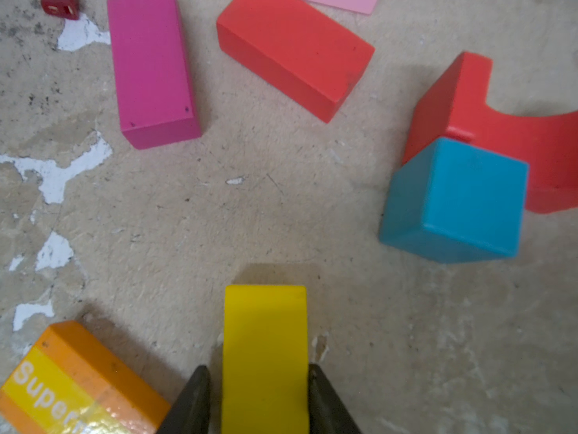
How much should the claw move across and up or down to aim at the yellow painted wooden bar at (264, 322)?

The offset is 0.2 inches to the right and 0.9 inches up.

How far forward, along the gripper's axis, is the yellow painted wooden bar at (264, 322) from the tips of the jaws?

0.2 inches from the fingertips.

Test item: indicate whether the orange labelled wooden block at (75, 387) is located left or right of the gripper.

It's left for the orange labelled wooden block at (75, 387).

